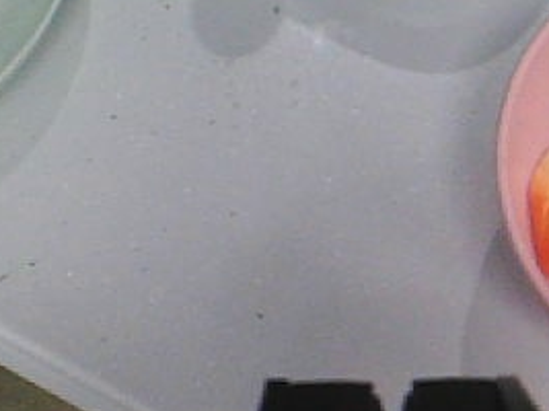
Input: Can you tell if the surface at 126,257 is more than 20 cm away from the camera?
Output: yes
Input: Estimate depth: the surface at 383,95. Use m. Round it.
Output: 0.34 m
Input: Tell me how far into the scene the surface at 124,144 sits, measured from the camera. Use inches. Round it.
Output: 13 in
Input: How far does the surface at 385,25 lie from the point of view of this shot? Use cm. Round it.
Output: 34 cm
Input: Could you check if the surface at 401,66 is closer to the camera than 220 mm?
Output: no
